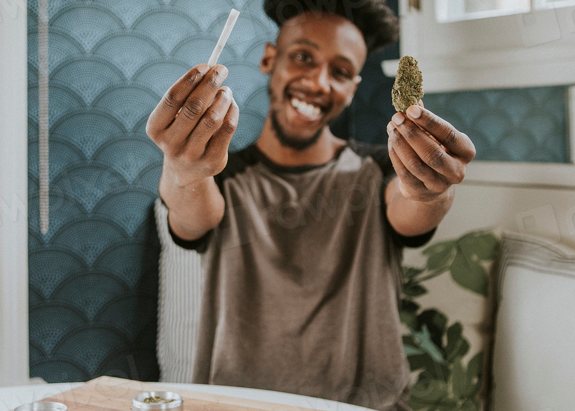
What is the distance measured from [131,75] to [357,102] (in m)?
0.79

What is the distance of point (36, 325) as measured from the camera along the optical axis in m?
1.99

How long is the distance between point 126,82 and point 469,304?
1.13 m

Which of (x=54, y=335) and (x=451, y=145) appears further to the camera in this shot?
(x=54, y=335)

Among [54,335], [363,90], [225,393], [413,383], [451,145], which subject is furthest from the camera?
[363,90]

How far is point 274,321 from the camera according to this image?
1666 mm

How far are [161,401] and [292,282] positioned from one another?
0.66 metres

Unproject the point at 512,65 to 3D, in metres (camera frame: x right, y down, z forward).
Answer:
(0.58, -0.36, 1.85)

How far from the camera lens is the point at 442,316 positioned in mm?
1714

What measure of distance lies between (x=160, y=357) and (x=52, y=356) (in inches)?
12.1

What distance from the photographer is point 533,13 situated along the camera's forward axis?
1.79 meters

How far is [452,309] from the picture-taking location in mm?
1712

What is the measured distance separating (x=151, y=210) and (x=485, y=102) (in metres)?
1.01

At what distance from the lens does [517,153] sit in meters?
1.93

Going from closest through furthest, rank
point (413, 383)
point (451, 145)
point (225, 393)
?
point (451, 145) → point (225, 393) → point (413, 383)

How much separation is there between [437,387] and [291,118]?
0.74 m

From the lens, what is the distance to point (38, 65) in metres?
1.93

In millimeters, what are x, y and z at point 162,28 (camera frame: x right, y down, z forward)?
(-370, -523, 2117)

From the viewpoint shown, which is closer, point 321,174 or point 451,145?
point 451,145

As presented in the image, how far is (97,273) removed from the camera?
2.06 meters

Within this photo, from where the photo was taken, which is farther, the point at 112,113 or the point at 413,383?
the point at 112,113

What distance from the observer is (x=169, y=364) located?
209 centimetres

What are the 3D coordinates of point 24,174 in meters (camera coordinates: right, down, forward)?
(-0.71, -0.08, 1.93)
